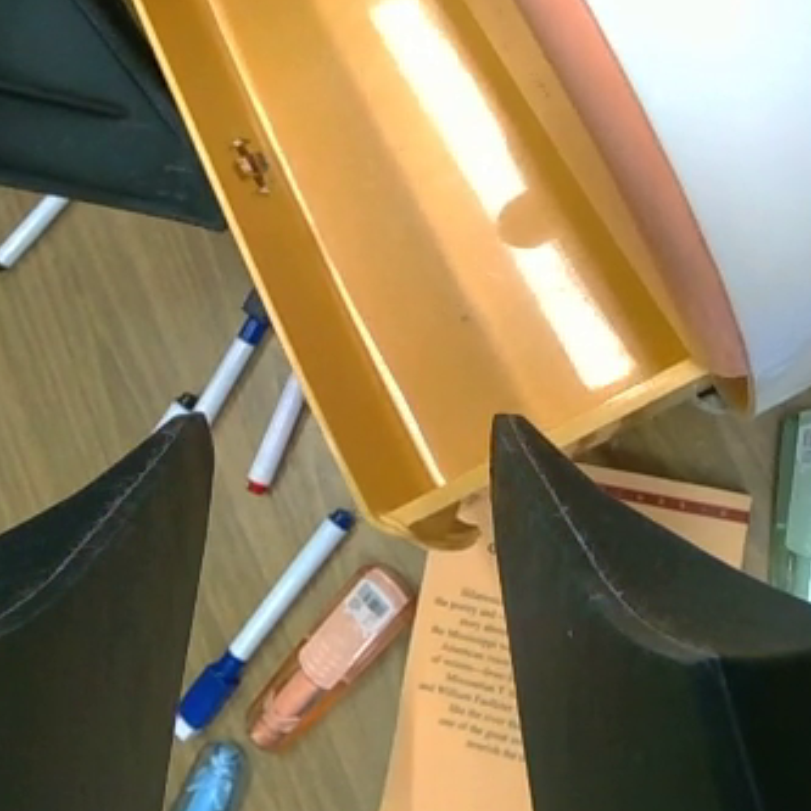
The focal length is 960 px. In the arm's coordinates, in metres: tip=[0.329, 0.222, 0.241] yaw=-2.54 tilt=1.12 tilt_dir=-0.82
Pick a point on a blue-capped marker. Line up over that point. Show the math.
Blue-capped marker: pixel (215, 685)
Spot straight below the gripper: (550, 490)
Offset right in the image ≈ -0.135 m
Offset up in the image ≈ -0.073 m
Image right, in the arm's axes = (cos(yaw), sin(yaw)) = (cos(-2.54), sin(-2.54)) = (-0.824, -0.566)
Image up, in the arm's axes = (-sin(yaw), cos(yaw)) = (0.566, -0.824)
Move = offset right × image right + offset up × image up = -0.135 × (-0.824, -0.566) + (-0.073) × (0.566, -0.824) = (0.070, 0.137) m
Target = tip + move = (0.329, 0.222) + (0.070, 0.137) = (0.399, 0.359) m
Distance to move = √(0.070² + 0.137²) = 0.154 m
Lined up to begin with (within 0.02 m)? 0.154 ≥ 0.02, so no
